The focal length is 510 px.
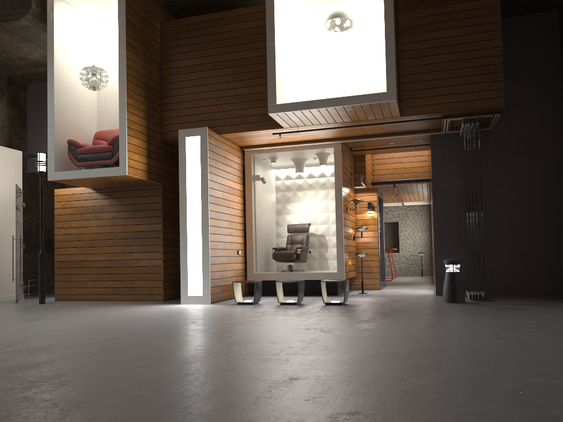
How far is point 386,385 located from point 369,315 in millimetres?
3624

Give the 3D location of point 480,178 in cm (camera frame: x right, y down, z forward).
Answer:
(323, -52, 829)

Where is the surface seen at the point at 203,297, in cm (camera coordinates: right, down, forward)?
(-135, 150, 870)

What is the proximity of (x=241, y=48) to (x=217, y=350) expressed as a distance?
661 centimetres

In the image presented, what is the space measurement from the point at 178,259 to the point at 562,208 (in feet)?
23.5

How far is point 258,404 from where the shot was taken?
2.63 m

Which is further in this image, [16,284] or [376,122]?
[16,284]

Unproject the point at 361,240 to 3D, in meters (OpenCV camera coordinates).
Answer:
(1.80, 0.68, 11.48)

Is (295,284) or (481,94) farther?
(295,284)

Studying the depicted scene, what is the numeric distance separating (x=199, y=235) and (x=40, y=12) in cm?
493

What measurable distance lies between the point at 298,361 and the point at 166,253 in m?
6.40

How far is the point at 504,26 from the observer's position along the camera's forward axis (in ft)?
31.2

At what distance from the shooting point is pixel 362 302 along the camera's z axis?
8.36 m

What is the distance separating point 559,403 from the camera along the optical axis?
2.53 metres

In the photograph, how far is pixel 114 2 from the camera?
9659 mm

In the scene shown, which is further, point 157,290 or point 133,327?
point 157,290

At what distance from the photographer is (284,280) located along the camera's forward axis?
841 centimetres

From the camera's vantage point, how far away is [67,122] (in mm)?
9373

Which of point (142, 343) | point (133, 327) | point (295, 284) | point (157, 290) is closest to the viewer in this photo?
point (142, 343)

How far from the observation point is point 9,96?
38.8 ft

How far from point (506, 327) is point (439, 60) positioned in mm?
4871

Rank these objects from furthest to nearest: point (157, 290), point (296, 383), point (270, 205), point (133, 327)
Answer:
point (270, 205)
point (157, 290)
point (133, 327)
point (296, 383)

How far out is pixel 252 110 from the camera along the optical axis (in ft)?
30.4
